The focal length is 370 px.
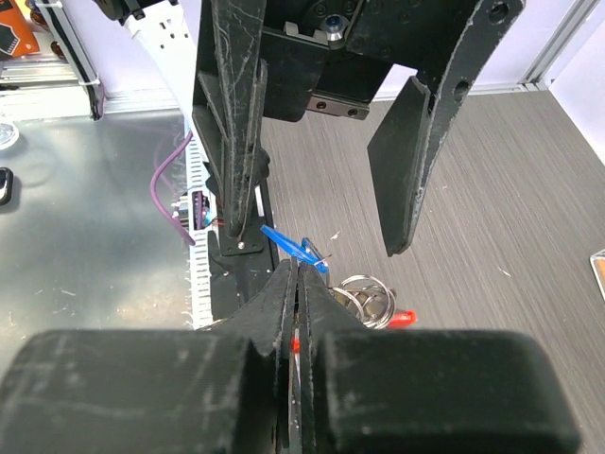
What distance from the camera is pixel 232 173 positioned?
0.501ft

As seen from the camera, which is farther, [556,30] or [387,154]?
[556,30]

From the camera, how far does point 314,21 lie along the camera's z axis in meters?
0.173

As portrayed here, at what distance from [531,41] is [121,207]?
931 mm

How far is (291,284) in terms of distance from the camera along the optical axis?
0.121 meters

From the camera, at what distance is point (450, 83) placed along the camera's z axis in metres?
0.164

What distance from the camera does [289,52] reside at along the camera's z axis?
0.566ft

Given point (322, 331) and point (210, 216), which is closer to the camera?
point (322, 331)

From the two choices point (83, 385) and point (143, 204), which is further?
point (143, 204)

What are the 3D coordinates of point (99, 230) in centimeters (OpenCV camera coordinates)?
(-33.6, 0.6, 60.5)

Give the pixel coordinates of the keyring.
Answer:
[364,299]

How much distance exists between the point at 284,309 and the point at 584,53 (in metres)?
1.003

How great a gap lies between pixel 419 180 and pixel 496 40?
0.067 meters

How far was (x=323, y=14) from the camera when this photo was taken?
0.171 meters

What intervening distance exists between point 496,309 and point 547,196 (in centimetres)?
27.8

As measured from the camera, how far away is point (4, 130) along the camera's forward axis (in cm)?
68.3

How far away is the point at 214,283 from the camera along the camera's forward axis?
0.571 m

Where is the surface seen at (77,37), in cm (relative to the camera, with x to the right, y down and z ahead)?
(-39.1, -32.6, 63.1)
